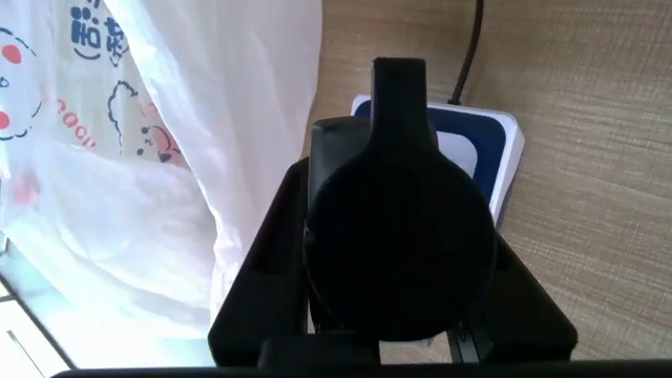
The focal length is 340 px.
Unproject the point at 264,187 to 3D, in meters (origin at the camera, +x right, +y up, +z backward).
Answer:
(-0.054, 0.000, -0.258)

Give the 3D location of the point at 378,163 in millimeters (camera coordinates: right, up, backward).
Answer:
(8, 5, -68)

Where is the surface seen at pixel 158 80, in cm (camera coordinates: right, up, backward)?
(-10.7, 6.4, -20.4)

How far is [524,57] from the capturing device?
230mm

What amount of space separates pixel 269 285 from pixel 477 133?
0.471ft

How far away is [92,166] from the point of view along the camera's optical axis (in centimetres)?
26.4

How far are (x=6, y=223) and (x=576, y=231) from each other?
0.36 m

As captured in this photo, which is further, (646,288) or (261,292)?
(646,288)

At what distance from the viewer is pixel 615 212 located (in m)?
0.20

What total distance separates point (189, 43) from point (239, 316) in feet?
0.64

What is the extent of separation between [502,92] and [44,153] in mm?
317

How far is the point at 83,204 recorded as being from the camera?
0.852 ft

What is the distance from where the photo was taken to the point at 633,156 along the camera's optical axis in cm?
19.8

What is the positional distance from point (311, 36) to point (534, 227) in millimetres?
223

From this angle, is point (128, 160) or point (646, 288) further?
point (128, 160)

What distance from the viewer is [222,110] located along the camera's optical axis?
8.85 inches

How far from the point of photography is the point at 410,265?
0.216 feet

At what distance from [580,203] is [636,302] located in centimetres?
6.2

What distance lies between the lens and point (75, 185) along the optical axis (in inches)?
9.97

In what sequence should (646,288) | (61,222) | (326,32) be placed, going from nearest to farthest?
(646,288) < (61,222) < (326,32)

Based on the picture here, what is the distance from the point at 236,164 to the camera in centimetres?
23.4

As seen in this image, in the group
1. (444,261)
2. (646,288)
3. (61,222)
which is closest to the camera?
(444,261)

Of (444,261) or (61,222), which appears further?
(61,222)
